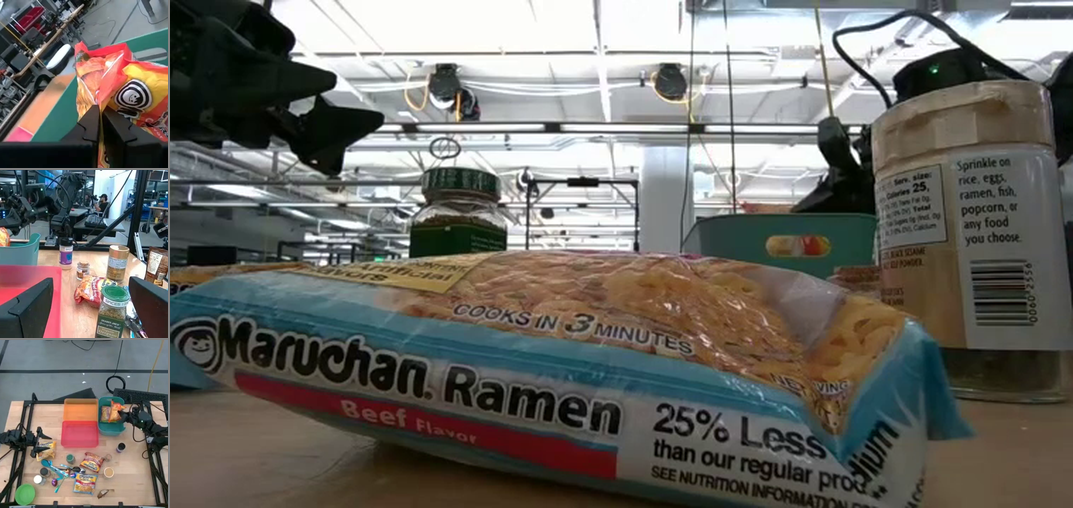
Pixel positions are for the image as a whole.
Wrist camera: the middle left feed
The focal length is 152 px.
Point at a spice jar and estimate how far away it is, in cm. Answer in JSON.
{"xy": [112, 309], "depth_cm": 22.4}
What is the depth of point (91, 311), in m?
0.348
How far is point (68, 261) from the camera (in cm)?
54.0
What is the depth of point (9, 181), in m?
4.691
